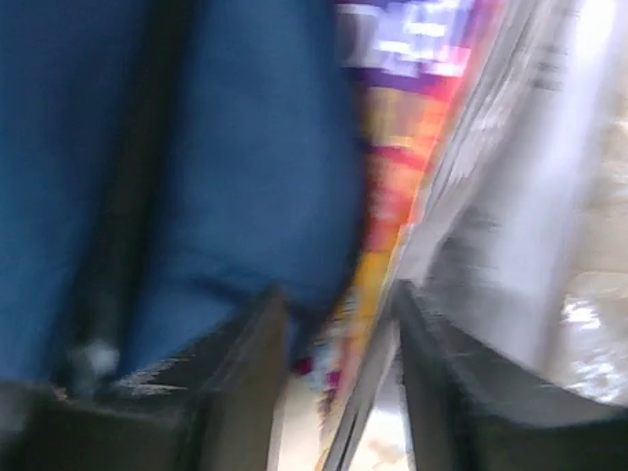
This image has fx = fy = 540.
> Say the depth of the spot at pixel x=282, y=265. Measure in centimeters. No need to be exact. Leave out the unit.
20
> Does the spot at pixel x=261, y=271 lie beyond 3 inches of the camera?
yep
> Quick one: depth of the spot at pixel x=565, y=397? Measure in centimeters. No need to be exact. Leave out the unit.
7
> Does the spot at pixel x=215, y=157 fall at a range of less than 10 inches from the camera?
yep
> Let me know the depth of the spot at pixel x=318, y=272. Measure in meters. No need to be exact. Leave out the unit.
0.20
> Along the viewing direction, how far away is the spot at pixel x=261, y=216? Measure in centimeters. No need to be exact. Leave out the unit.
19
